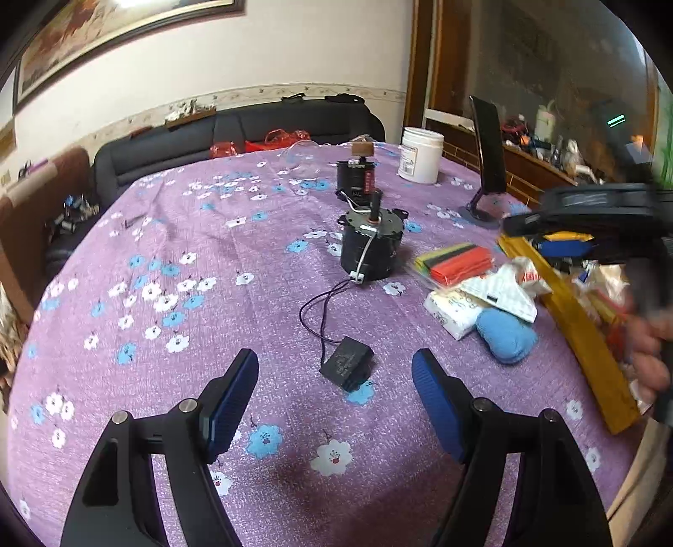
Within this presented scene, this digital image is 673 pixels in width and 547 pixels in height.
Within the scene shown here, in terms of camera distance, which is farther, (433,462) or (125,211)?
(125,211)

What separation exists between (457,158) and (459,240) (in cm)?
113.6

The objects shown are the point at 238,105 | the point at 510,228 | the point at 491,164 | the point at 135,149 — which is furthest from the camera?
the point at 238,105

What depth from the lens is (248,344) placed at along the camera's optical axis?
0.188m

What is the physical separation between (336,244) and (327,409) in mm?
185

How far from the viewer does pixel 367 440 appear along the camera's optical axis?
0.138m

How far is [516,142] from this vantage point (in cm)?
83.0

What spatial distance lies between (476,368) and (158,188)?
63.5 centimetres

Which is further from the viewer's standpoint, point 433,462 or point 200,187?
point 200,187

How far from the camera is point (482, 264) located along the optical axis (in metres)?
0.231

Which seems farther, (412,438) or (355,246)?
(355,246)

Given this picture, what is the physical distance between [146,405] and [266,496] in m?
0.107

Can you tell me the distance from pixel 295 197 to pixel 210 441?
37.2cm

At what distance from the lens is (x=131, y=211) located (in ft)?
1.178

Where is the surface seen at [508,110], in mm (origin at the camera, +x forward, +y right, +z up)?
(902, 913, 908)

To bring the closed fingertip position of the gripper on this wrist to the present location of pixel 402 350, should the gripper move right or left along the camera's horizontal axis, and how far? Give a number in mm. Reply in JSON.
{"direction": "right", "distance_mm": 52}

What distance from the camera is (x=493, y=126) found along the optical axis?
11.98 inches

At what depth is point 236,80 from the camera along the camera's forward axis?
3.748ft

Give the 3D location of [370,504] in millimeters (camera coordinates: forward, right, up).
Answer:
(105, 20, -125)

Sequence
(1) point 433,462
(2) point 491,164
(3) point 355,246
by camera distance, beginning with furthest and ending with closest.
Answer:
(2) point 491,164 → (3) point 355,246 → (1) point 433,462

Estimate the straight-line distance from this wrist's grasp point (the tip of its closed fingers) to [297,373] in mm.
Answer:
58

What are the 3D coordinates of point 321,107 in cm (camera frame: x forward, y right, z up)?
(130.8, -8.4, 106.3)

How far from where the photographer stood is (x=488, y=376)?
0.170 meters

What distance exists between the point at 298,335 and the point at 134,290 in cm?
19.2

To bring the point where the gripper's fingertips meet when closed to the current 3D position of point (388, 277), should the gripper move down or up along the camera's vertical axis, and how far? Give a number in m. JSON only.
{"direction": "up", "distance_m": 0.040}

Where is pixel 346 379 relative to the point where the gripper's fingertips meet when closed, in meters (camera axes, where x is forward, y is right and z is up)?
(0.024, 0.007, -0.025)

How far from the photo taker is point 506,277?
0.181 m
